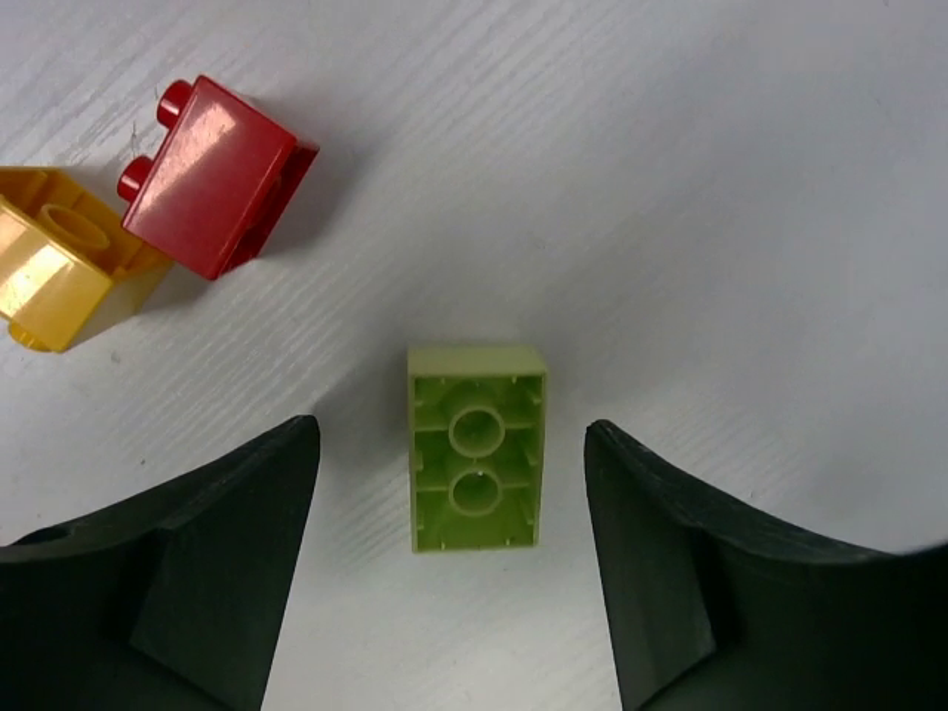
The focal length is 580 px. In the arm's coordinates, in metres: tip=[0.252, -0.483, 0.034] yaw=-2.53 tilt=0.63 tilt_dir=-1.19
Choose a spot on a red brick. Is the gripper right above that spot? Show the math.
Red brick: pixel (218, 175)
Spot straight below the gripper: (446, 430)
Offset right in the image ~ -0.044 m
Offset up in the image ~ 0.061 m
Image right, in the arm's axes = (cos(yaw), sin(yaw)) = (cos(-2.53), sin(-2.53)) = (-0.819, -0.574)
Image up, in the arm's axes = (-sin(yaw), cos(yaw)) = (0.574, -0.819)
Move = offset right * image right + offset up * image up = -0.044 * (-0.819, -0.574) + 0.061 * (0.574, -0.819) = (0.071, -0.025) m
Target = tip + move = (0.252, -0.483) + (0.071, -0.025) = (0.323, -0.508) m
Distance to move = sqrt(0.071**2 + (-0.025)**2) = 0.075 m
Lined up (within 0.02 m)? 0.075 >= 0.02, so no
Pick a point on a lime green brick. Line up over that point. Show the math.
Lime green brick: pixel (477, 448)
Spot straight below the gripper: (446, 430)
Offset right in the image ~ 0.005 m
Offset up in the image ~ 0.002 m
Image right, in the arm's axes = (cos(yaw), sin(yaw)) = (cos(-2.53), sin(-2.53)) = (-0.819, -0.574)
Image up, in the arm's axes = (-sin(yaw), cos(yaw)) = (0.574, -0.819)
Move = offset right * image right + offset up * image up = 0.005 * (-0.819, -0.574) + 0.002 * (0.574, -0.819) = (-0.003, -0.005) m
Target = tip + move = (0.252, -0.483) + (-0.003, -0.005) = (0.249, -0.488) m
Distance to move = sqrt((-0.003)**2 + (-0.005)**2) = 0.006 m
Lined up before moving (within 0.02 m)? 0.006 < 0.02, so yes
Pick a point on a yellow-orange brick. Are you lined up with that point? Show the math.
Yellow-orange brick: pixel (59, 255)
Spot straight below the gripper: (446, 430)
Offset right in the image ~ -0.073 m
Offset up in the image ~ 0.047 m
Image right, in the arm's axes = (cos(yaw), sin(yaw)) = (cos(-2.53), sin(-2.53)) = (-0.819, -0.574)
Image up, in the arm's axes = (-sin(yaw), cos(yaw)) = (0.574, -0.819)
Move = offset right * image right + offset up * image up = -0.073 * (-0.819, -0.574) + 0.047 * (0.574, -0.819) = (0.087, 0.003) m
Target = tip + move = (0.252, -0.483) + (0.087, 0.003) = (0.339, -0.480) m
Distance to move = sqrt(0.087**2 + 0.003**2) = 0.087 m
Lined up (within 0.02 m)? 0.087 >= 0.02, so no
